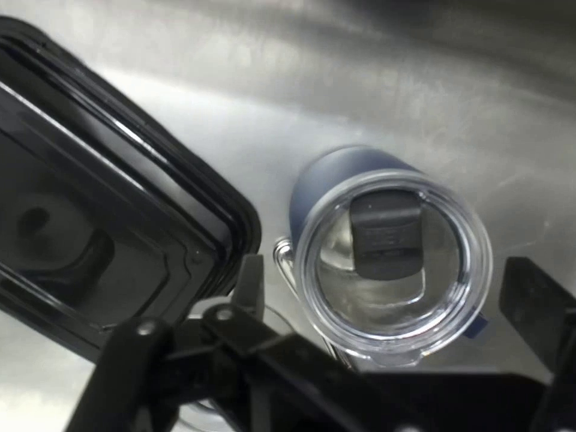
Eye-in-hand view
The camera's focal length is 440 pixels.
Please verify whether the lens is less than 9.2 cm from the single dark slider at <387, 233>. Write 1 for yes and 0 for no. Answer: 0
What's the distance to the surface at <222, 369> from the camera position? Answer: 11.5 cm.
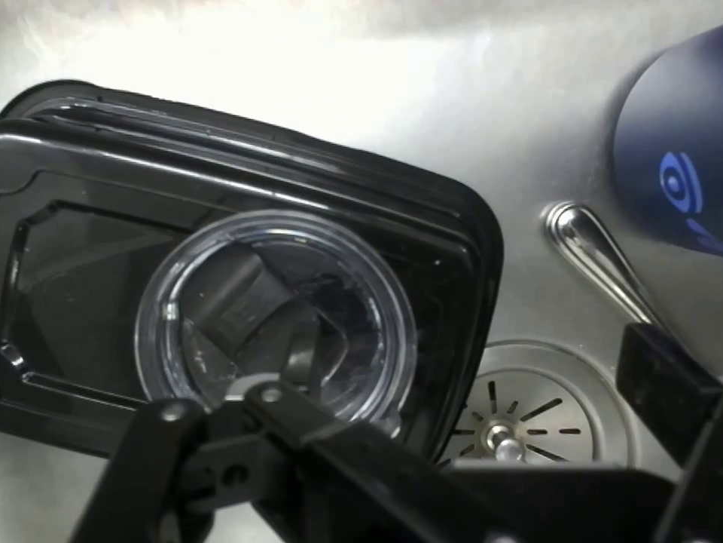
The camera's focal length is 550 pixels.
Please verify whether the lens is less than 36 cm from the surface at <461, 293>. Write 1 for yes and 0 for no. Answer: 1
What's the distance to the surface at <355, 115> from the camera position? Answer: 22.9 cm.
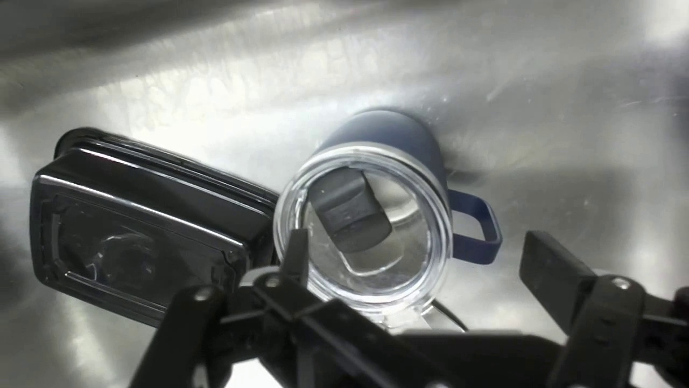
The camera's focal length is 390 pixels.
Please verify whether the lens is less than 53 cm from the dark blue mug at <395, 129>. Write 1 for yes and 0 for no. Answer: 1
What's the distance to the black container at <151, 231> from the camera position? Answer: 28.7 cm.
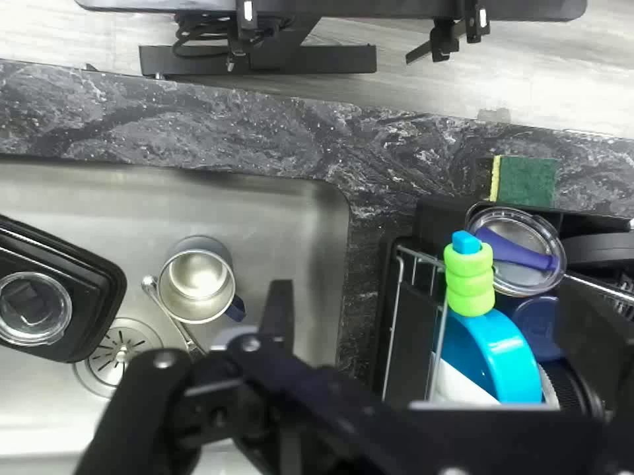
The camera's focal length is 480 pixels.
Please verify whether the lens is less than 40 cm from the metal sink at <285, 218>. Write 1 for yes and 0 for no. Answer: 0
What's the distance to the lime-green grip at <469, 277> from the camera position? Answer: 36.6 cm.
